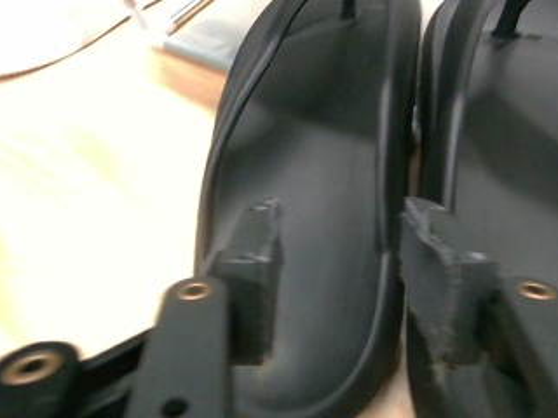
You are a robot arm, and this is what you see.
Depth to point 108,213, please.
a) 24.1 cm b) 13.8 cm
a) 24.1 cm

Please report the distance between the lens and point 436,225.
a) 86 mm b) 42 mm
a) 86 mm

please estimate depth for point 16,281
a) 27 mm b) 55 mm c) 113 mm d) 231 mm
d) 231 mm

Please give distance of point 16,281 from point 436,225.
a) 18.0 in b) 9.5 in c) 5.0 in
b) 9.5 in

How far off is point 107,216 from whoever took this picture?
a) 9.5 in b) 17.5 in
a) 9.5 in

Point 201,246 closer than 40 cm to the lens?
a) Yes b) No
a) Yes

